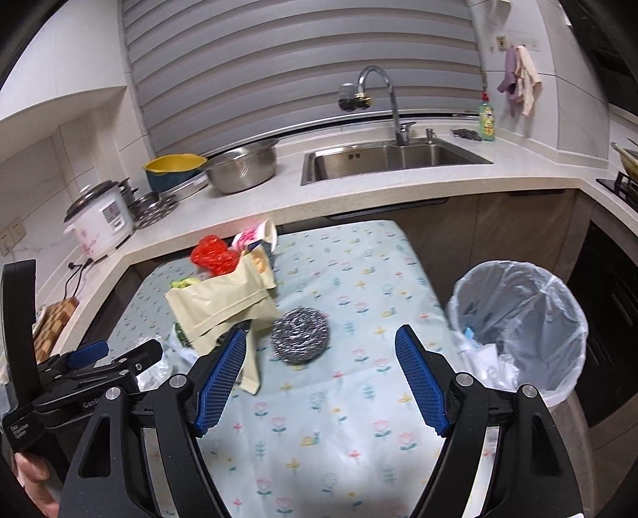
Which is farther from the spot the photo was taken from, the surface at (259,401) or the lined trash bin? the lined trash bin
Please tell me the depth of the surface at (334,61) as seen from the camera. 76.0 centimetres
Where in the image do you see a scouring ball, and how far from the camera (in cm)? (300,335), 28.6 centimetres
